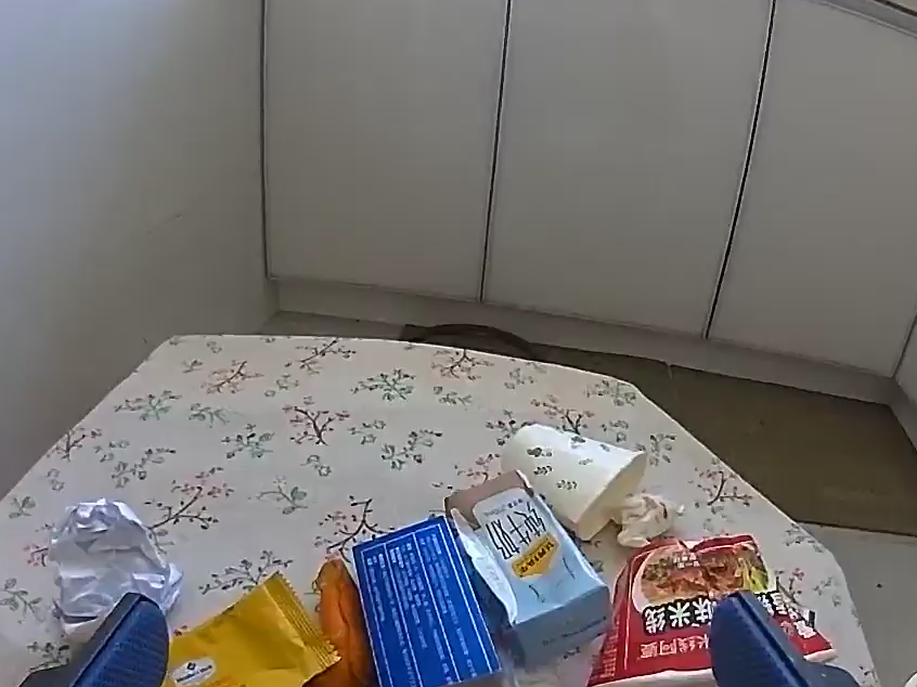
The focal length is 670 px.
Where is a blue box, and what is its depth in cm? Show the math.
Pixel: (433, 649)
Opposite edges: (369, 640), (479, 608)
Span in pixels = √((479 − 369)² + (640 − 608)²) = 115 px
Real span ≈ 5.5 cm
Depth = focal length × real span / span in pixels = 670 × 5.5 / 115 = 32.0 cm
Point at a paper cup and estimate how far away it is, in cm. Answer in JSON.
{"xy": [578, 474], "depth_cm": 42.6}
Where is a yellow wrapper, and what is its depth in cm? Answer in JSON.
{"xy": [240, 664], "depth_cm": 30.8}
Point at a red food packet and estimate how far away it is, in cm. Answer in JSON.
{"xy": [656, 659], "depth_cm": 30.3}
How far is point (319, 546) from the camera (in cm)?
40.9
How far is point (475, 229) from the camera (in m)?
1.066
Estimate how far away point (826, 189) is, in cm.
90.3
